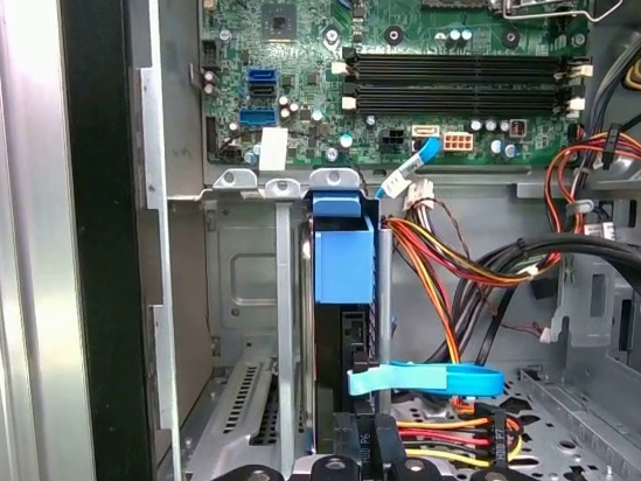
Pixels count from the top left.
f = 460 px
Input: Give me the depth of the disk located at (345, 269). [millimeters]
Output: 165 mm
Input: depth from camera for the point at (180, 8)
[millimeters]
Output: 255 mm
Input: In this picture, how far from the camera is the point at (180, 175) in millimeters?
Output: 251 mm
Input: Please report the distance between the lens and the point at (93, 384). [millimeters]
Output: 151 mm
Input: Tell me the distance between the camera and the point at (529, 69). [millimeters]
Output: 289 mm
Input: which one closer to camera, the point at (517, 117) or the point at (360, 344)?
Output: the point at (360, 344)
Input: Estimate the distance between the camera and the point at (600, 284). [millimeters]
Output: 267 mm
